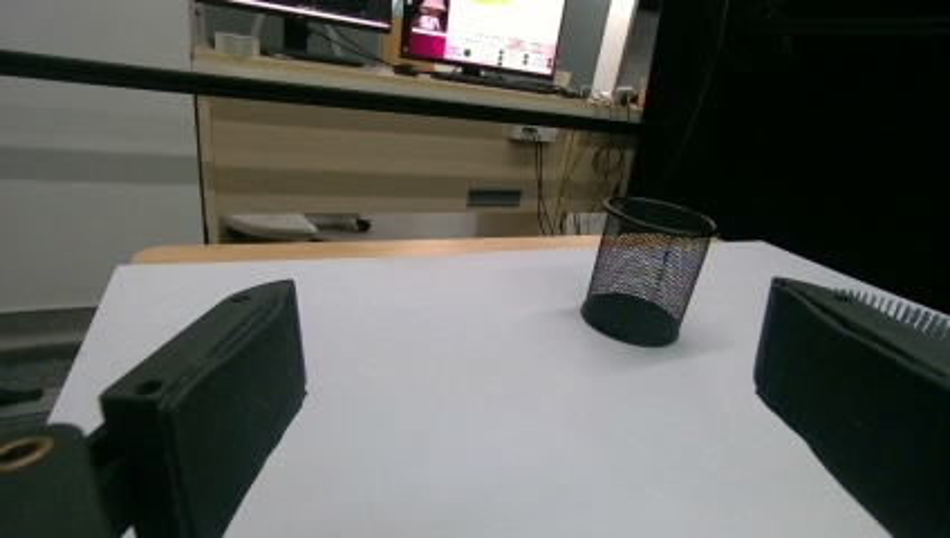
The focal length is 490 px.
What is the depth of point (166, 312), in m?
0.333
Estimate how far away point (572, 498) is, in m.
0.233
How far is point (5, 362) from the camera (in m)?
1.197
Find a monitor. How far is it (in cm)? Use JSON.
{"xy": [487, 36], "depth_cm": 178.4}
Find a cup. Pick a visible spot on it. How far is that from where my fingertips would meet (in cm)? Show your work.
Where the fingertips would meet: at (517, 301), depth ≈ 11.4 cm
Cup: at (657, 234), depth ≈ 34.7 cm
Forward = object depth - fingertip depth = 34.7 - 11.4 = 23.3 cm
Right of the fingertips ≈ 12.0 cm
Down from the fingertips ≈ -3.2 cm
Total distance = √(forward² + right² + down²) = √(23.3² + 12.0² + (-3.2)²) = 26.4 cm
